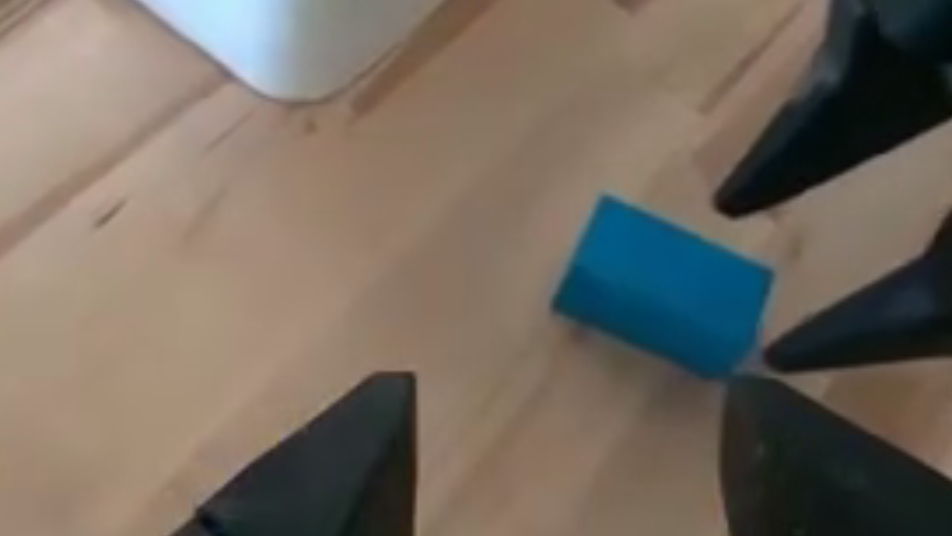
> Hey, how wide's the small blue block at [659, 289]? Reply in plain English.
Edge to edge, the small blue block at [659, 289] spans 4.0 centimetres.
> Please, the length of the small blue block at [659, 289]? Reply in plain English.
The real-world length of the small blue block at [659, 289] comes to approximately 6.1 centimetres.
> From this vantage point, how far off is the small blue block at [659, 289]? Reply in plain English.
The small blue block at [659, 289] sits 34.8 centimetres from the camera.
